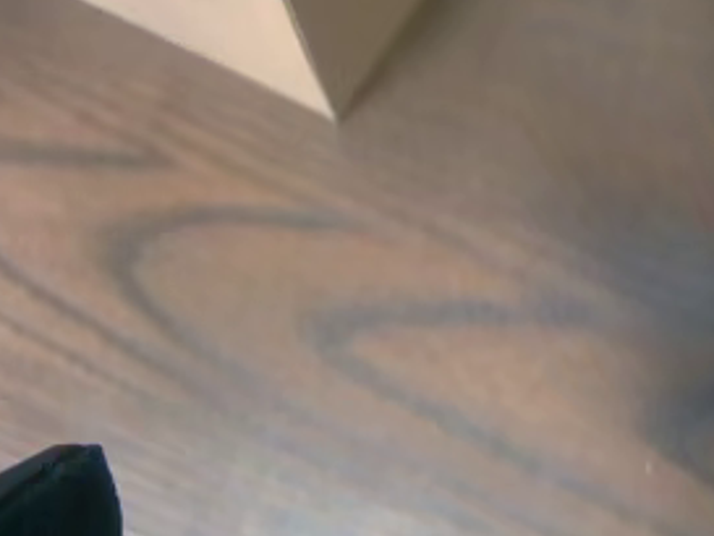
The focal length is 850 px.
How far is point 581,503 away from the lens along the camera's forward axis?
0.312 meters

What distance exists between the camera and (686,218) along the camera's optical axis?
340mm

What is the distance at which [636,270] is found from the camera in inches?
13.24

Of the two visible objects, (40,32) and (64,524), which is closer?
(64,524)

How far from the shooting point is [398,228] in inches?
14.22

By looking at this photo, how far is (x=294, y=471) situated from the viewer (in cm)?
33.6

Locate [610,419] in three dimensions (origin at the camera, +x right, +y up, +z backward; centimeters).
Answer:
(9.8, -5.8, -32.0)

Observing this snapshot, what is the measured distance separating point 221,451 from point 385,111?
0.158 m

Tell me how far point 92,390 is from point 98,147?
10.9 cm

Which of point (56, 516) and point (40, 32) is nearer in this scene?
point (56, 516)

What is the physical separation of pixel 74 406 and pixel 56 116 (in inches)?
5.27

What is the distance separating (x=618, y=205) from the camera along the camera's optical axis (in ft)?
1.139

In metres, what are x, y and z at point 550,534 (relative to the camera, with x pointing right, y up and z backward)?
(0.071, -0.097, -0.311)

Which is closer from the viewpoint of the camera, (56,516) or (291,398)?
(56,516)

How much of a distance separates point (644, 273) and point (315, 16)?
0.165m

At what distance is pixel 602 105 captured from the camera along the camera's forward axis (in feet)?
1.195

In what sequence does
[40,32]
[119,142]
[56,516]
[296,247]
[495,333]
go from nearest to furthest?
1. [56,516]
2. [495,333]
3. [296,247]
4. [119,142]
5. [40,32]

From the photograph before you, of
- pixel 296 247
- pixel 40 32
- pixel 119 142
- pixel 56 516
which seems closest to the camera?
pixel 56 516

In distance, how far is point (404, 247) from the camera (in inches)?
14.10

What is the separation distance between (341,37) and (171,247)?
0.114 metres

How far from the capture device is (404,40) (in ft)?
1.283

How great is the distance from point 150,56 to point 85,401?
0.159 m

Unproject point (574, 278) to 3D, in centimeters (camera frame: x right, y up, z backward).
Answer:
(8.9, -0.4, -34.1)
